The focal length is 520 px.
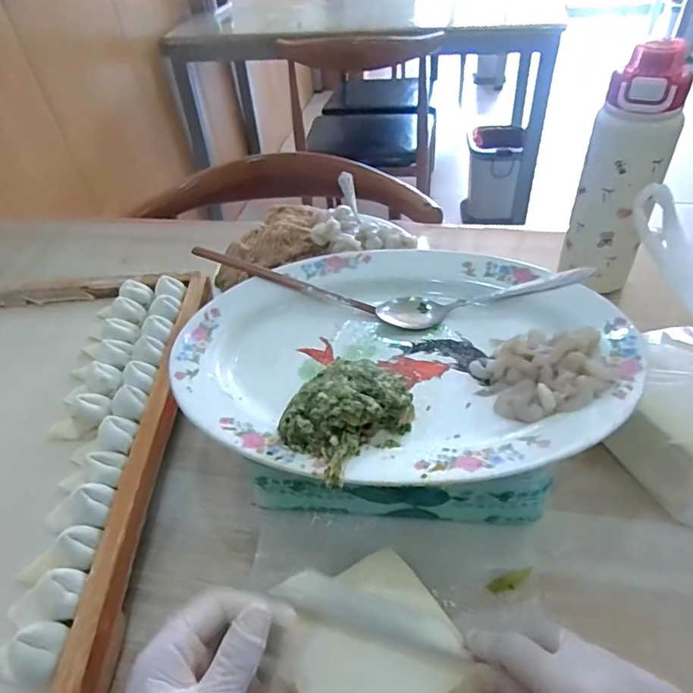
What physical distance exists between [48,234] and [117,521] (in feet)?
1.628

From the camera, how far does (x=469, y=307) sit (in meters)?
0.450

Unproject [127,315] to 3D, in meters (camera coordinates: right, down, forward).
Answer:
(-0.235, -0.033, 0.557)

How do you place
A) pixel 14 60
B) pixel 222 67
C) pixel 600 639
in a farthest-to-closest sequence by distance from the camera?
pixel 222 67
pixel 14 60
pixel 600 639

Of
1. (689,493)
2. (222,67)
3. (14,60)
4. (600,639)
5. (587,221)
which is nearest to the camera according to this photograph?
(600,639)

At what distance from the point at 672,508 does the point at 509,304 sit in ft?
0.648

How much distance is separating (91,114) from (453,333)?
1.358 meters

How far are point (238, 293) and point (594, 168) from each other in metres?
0.360

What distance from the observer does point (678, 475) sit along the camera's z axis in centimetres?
38.0

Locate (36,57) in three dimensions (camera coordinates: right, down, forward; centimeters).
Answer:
(-70.5, -65.7, 117.8)

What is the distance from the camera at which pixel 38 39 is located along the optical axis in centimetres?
118.6

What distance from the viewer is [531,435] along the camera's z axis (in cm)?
33.3

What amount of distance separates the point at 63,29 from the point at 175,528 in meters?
1.375

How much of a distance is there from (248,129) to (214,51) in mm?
520

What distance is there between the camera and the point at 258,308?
46.1 centimetres

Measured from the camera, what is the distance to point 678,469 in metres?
0.378

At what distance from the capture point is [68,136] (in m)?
1.255

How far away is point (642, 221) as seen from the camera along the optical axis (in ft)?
1.392

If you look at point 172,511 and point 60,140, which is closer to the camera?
point 172,511

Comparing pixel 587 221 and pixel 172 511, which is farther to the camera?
pixel 587 221

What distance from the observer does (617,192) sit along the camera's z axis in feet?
1.619

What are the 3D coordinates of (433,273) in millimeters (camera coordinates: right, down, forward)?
(79, -67, 473)

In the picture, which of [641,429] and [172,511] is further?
[172,511]
